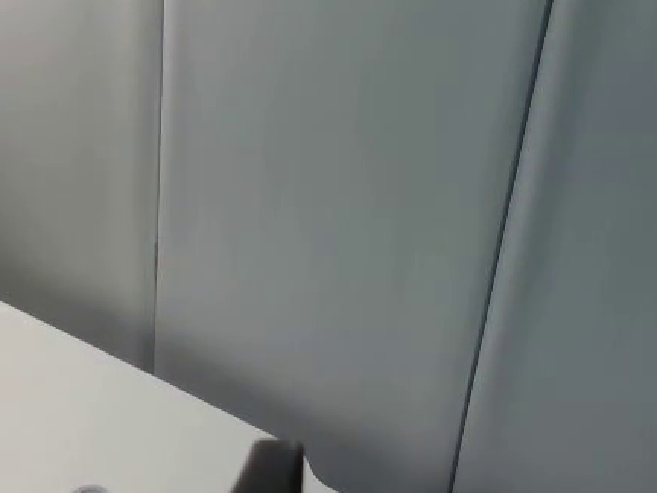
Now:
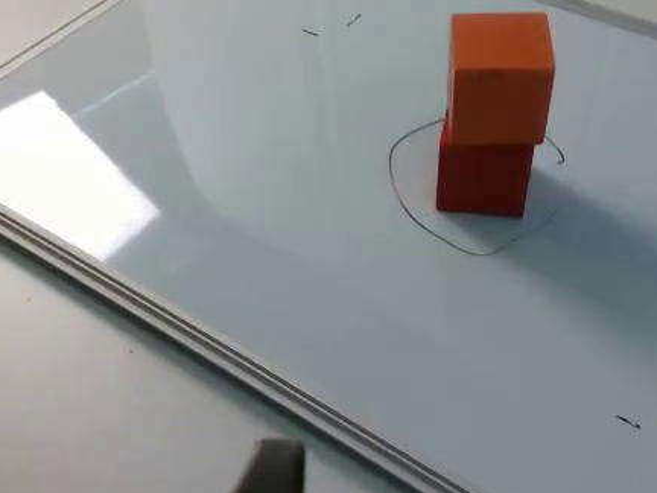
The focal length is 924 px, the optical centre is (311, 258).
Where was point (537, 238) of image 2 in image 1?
out of view
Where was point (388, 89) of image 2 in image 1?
out of view
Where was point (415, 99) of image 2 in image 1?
out of view
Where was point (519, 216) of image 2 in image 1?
out of view
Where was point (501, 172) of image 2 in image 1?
out of view
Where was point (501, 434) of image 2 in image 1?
out of view
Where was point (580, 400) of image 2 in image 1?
out of view
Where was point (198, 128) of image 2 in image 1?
out of view
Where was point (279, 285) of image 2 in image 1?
out of view
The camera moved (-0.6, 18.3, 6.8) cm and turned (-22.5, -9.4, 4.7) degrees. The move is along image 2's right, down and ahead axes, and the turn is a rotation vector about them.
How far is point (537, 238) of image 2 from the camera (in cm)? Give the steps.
In image 1: out of view, so can't triangulate
Depth ≈ 51.8 cm
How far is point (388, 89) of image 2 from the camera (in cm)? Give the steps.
In image 1: out of view, so can't triangulate
Depth ≈ 61.7 cm
